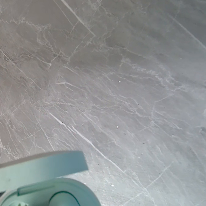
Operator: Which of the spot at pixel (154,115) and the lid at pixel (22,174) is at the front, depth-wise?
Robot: The lid at pixel (22,174)
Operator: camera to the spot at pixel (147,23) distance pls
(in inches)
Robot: 10.6 inches
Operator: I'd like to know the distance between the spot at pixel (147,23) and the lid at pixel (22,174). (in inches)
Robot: 9.5 inches
